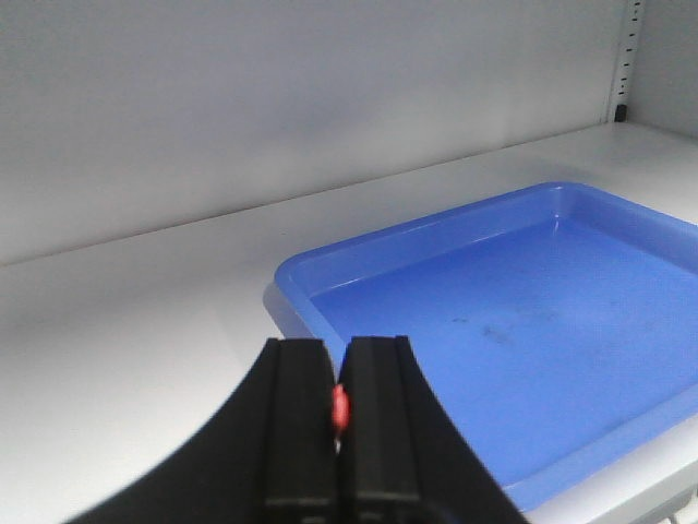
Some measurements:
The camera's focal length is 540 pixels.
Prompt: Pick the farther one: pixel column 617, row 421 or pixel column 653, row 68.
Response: Pixel column 653, row 68 is the more distant one.

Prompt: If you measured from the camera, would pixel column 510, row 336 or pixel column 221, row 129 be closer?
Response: Going with pixel column 510, row 336.

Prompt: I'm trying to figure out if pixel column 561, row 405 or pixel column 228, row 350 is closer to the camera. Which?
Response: I'd say pixel column 561, row 405.

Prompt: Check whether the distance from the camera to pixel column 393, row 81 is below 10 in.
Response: No.

